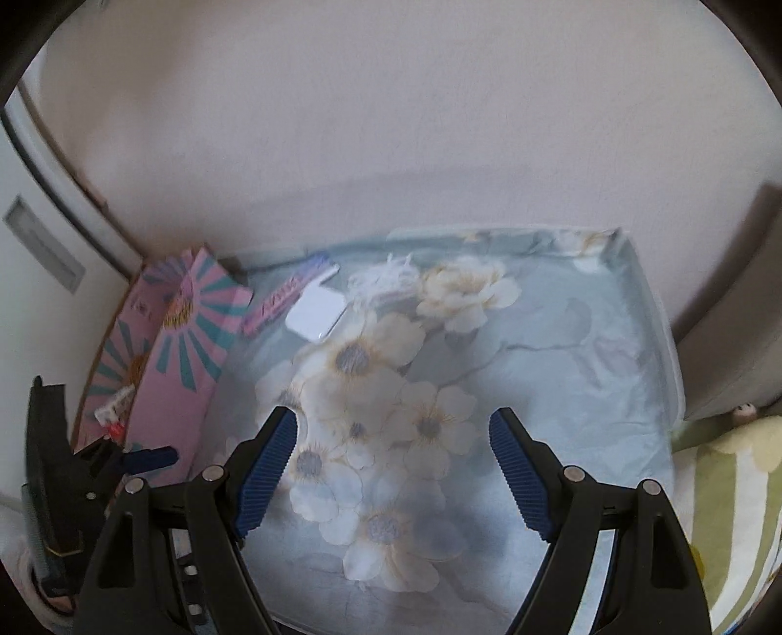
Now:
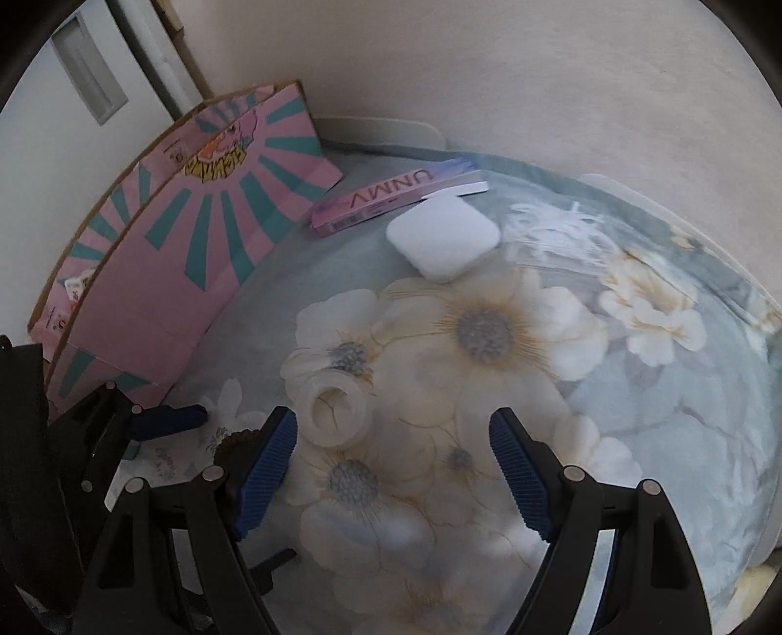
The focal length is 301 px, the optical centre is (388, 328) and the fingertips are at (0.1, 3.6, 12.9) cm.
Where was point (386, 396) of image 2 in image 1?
[309, 411]
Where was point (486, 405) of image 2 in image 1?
[361, 396]
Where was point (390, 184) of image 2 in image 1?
[280, 292]
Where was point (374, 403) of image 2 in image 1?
[305, 417]
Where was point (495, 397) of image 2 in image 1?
[364, 390]
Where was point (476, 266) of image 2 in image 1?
[339, 323]
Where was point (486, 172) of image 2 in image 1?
[333, 259]
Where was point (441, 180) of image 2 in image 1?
[307, 277]
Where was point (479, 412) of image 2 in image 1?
[359, 401]
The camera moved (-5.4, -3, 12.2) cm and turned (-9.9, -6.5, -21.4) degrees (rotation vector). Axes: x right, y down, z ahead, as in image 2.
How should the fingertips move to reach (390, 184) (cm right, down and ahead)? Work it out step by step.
Same point in image 1: (280, 292)
Lens distortion: too large to triangulate
Estimated depth ≈ 20.2 cm
Right of the camera ≈ 0.2 cm
Down from the camera ≈ -10.5 cm
Offset = (right, down, depth) - fingertips = (0.2, -10.5, 20.2) - (0.1, 3.6, 12.9) = (0.1, -14.1, 7.3) cm
Between the fingers? no
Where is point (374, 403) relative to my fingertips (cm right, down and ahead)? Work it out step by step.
Same point in image 1: (305, 417)
Lens distortion: small
With the camera's turn undone = (305, 417) rotated by (9.9, 6.5, 21.4) degrees = (326, 334)
Shift in y = 334 - 403 = -69 px
Pixels from centre = 334 - 328 = 6 px
Depth = (focal length × move down - pixels from centre × move ahead) / shift = (301 × (-3) - 6 × 12.2) / (-69) = (-903 - 73.2) / (-69) = -976.2 / (-69) = 14.1 cm
Right of the camera = (x - centre x) × depth / focal length = (374 - 388) × 14.1 / 301 = -0.7 cm
Down from the camera = (y - centre y) × depth / focal length = (403 - 328) × 14.1 / 301 = 3.5 cm
Offset = (right, down, depth) - fingertips = (-0.7, 3.5, 14.1) - (0.1, 3.6, 12.9) = (-0.8, -0.1, 1.2) cm
Between the fingers? maybe
